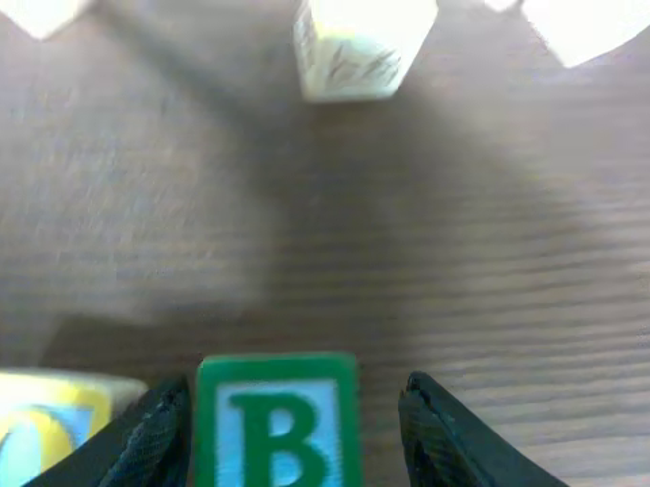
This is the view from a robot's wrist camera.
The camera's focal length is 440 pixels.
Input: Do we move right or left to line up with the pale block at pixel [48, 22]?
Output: left
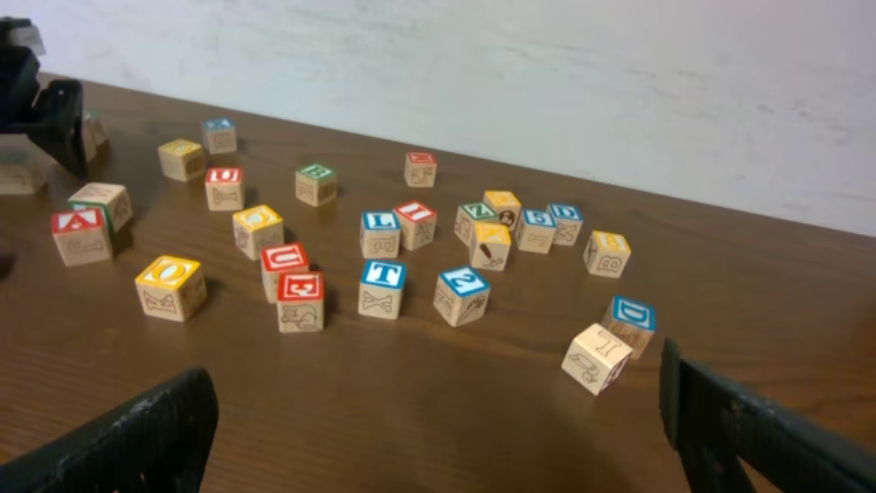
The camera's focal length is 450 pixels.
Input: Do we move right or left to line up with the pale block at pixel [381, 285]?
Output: left
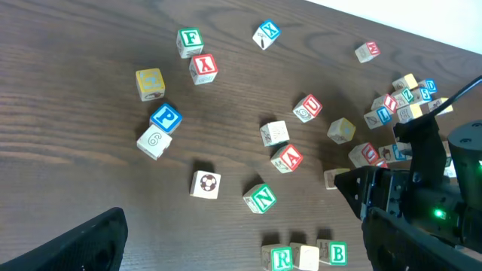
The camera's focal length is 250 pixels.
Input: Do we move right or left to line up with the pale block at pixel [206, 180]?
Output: left
